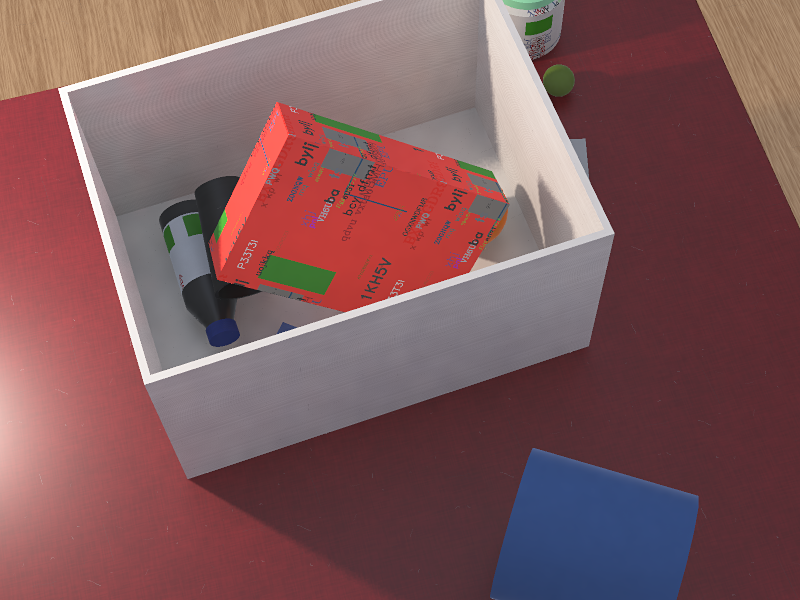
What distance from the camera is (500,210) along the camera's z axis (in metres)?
1.279

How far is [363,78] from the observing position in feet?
4.530

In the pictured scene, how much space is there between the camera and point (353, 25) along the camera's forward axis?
1304mm

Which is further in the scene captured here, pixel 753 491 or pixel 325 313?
pixel 325 313

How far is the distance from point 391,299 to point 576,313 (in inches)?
8.59

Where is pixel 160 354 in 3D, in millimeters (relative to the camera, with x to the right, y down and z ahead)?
(-230, 52, 1372)

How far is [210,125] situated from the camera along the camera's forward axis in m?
1.363

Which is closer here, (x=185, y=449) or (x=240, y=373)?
(x=240, y=373)

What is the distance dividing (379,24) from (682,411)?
458 millimetres

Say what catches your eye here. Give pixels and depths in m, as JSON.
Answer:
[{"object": "ball", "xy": [558, 80], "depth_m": 1.473}, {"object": "box", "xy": [350, 215], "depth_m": 1.243}]

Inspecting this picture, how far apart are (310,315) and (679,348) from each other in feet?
1.171

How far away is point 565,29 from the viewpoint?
1539 millimetres

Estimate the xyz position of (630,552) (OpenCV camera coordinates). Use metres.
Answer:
(0.149, 0.163, 0.919)

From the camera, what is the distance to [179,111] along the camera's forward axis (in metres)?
1.327

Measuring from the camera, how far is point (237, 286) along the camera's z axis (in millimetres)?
1356

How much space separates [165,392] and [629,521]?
0.408 metres

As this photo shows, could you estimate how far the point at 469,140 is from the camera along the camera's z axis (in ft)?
4.837

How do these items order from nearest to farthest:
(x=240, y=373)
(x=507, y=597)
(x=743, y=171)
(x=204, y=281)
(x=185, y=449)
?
(x=507, y=597), (x=240, y=373), (x=185, y=449), (x=204, y=281), (x=743, y=171)
